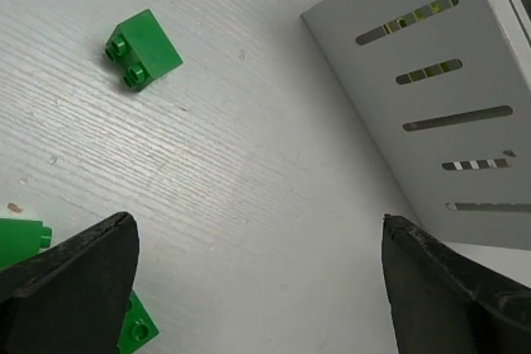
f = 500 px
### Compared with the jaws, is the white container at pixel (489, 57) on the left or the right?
Right.

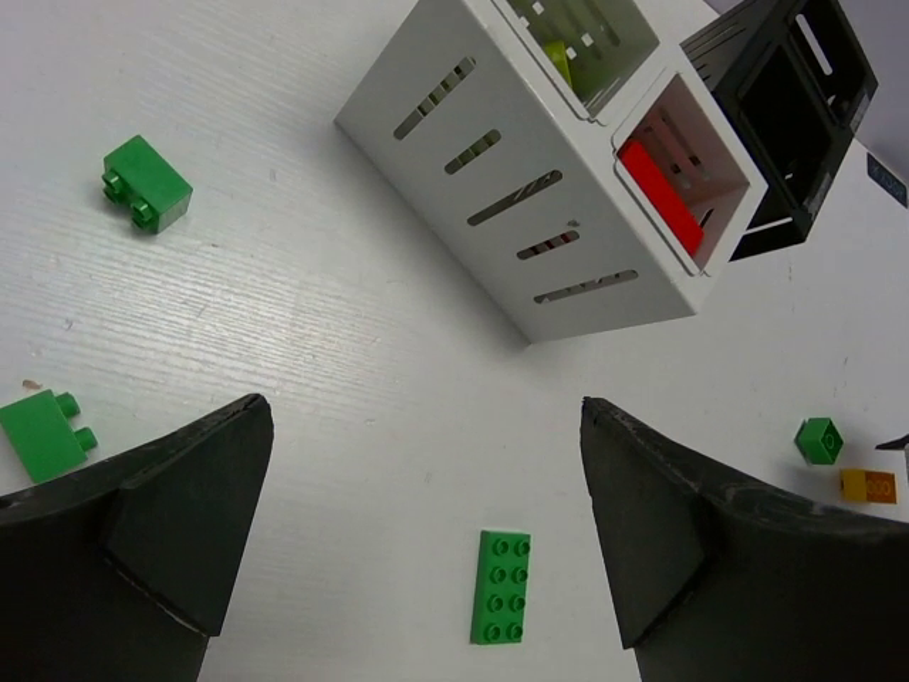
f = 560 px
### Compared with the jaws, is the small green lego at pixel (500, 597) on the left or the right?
Right.

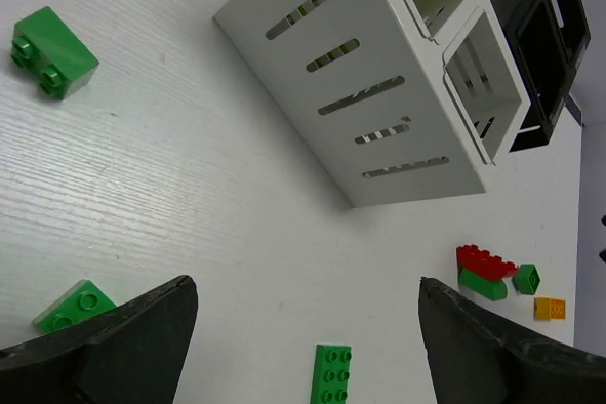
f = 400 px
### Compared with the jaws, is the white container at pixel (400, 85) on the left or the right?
Right.

